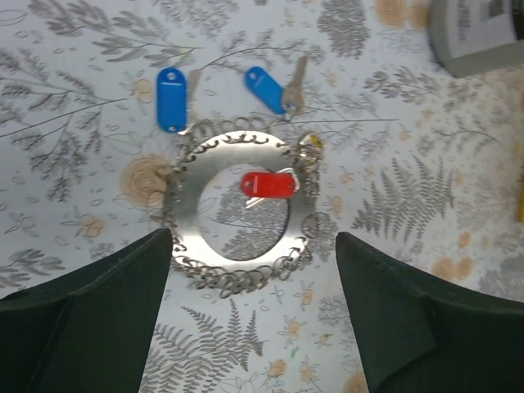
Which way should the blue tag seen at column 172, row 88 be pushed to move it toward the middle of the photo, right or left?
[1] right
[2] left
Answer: 1
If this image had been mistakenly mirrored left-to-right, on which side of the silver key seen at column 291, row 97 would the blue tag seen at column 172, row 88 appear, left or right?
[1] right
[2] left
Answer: 1
